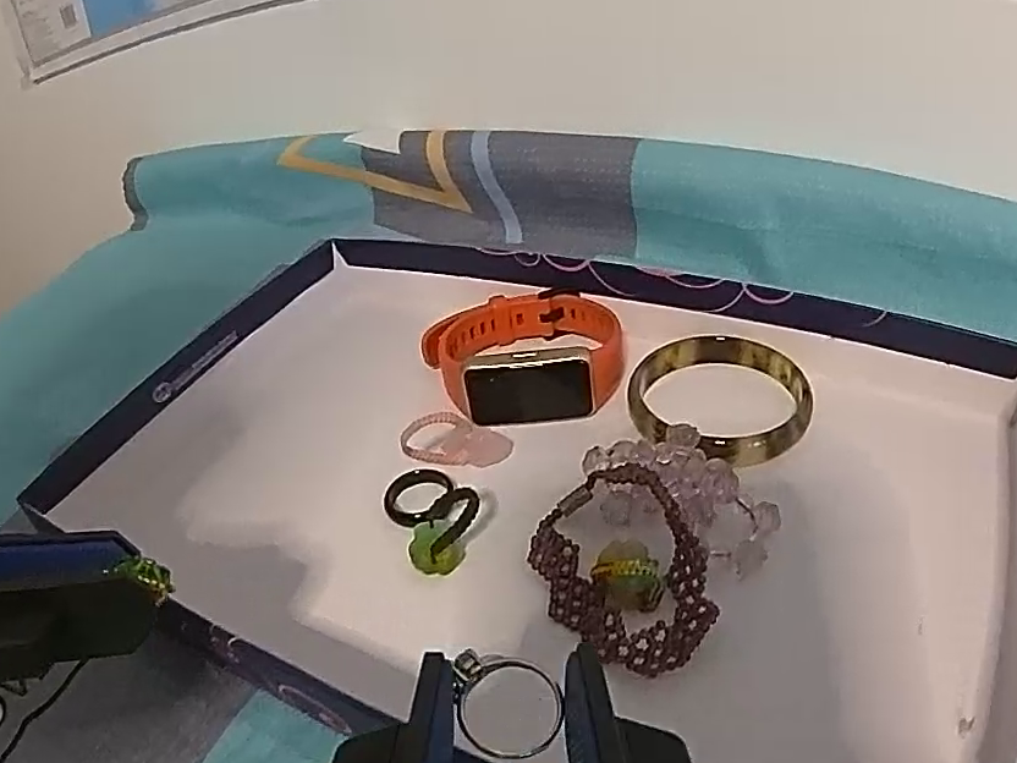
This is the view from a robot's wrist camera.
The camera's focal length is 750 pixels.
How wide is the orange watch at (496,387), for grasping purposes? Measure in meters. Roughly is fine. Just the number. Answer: 0.06
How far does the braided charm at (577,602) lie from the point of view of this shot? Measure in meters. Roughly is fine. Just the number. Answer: 0.19
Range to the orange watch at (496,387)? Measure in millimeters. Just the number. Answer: 243
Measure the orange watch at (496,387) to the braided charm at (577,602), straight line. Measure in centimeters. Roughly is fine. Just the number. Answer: 8
